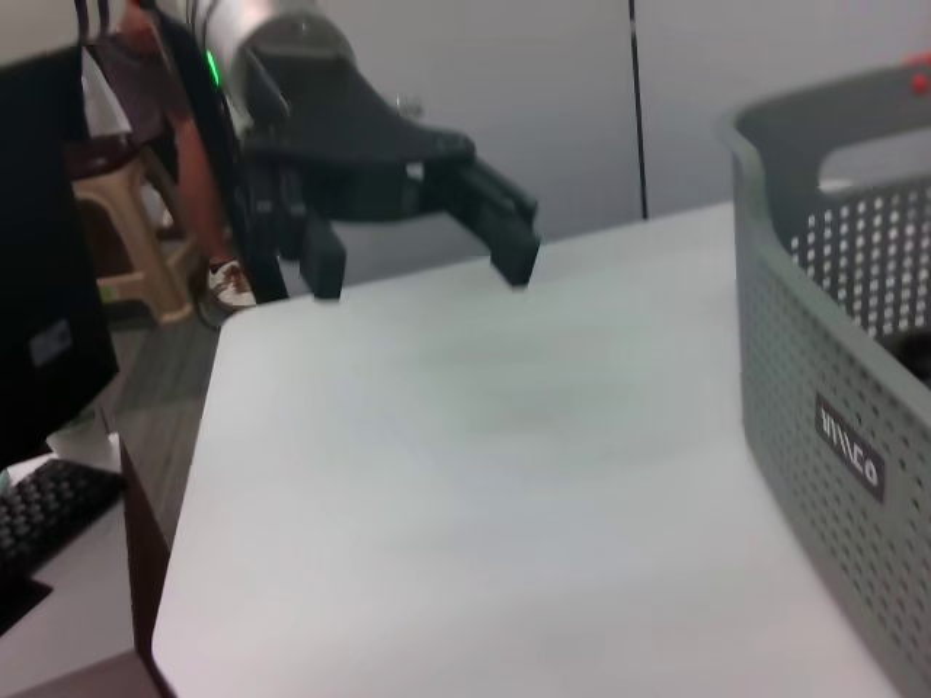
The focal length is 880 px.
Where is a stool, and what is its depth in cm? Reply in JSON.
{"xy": [108, 167], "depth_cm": 232.4}
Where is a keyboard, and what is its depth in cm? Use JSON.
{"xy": [66, 495], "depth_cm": 93.0}
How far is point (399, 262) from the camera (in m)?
0.929
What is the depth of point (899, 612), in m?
0.351
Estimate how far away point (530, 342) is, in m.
0.674
